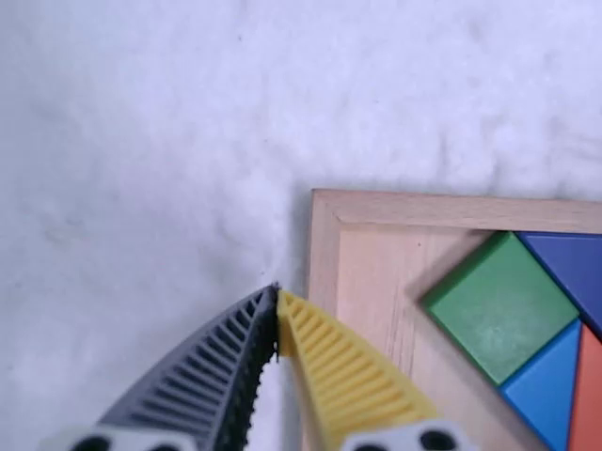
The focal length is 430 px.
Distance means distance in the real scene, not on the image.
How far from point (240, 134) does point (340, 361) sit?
0.07m

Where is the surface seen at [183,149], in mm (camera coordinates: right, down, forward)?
(-30, -20, 120)

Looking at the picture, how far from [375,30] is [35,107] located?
96 millimetres

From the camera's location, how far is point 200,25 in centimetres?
11.6

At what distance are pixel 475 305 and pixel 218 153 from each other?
3.27 inches

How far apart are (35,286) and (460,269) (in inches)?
4.75

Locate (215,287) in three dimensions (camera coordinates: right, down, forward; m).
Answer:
(-0.022, 0.020, 0.125)

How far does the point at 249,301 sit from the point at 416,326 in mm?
49

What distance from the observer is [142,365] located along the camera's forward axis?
0.416 feet

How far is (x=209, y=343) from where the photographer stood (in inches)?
3.97

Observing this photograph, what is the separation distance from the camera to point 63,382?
0.13 metres

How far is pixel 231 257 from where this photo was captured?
124 millimetres

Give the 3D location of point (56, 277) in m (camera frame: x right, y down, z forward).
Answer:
(-0.067, 0.016, 0.123)

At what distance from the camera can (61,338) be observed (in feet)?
0.41

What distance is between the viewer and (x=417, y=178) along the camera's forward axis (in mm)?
124

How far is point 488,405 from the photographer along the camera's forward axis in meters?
0.13

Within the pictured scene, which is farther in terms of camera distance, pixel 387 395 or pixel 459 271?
pixel 459 271

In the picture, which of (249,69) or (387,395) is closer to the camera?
(387,395)

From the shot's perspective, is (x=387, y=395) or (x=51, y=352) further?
(x=51, y=352)

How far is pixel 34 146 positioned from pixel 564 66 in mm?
150

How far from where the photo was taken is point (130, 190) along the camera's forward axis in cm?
12.1
